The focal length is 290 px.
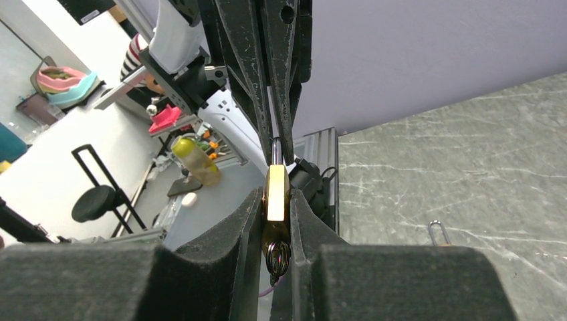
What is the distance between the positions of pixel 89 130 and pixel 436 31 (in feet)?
9.544

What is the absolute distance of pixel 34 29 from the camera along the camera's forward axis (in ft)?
8.150

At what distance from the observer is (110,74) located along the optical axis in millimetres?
2941

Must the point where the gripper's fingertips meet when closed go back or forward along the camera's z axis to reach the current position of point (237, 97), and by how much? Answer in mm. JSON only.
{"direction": "forward", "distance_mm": 52}

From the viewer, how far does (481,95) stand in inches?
26.62

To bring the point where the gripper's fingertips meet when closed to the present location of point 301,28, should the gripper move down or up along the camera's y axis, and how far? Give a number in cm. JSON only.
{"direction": "up", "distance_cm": 10.5}

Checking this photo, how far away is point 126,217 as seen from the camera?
7.752ft

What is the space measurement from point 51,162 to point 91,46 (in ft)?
4.248

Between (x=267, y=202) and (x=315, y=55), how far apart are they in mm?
633

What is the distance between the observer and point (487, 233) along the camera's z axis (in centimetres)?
45.5

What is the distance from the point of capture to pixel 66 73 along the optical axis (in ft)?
8.544

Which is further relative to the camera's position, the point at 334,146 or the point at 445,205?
the point at 334,146

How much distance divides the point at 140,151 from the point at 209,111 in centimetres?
296.0

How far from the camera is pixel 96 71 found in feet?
9.166

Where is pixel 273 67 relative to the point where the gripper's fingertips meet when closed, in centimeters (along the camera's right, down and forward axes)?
(-0.2, -6.8, 0.9)

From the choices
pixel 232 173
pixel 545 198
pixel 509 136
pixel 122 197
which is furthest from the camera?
pixel 122 197

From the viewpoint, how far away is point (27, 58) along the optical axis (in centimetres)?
248.2

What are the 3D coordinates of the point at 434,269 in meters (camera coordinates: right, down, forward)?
(0.016, 0.012, 0.032)

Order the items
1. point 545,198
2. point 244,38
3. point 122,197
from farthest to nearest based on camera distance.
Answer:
point 122,197 → point 545,198 → point 244,38

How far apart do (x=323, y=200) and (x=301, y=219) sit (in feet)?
1.736

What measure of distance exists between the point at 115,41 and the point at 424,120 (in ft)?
11.388

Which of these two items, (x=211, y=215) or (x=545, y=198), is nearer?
(x=545, y=198)

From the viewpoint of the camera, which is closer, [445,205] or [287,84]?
[287,84]

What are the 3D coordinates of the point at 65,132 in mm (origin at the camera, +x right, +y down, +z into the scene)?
(-1864, -220, 2392)

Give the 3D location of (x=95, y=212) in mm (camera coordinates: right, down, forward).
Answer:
(-1102, 304, 1642)

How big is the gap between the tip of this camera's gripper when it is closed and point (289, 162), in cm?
2.2

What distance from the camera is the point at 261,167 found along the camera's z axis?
0.544m
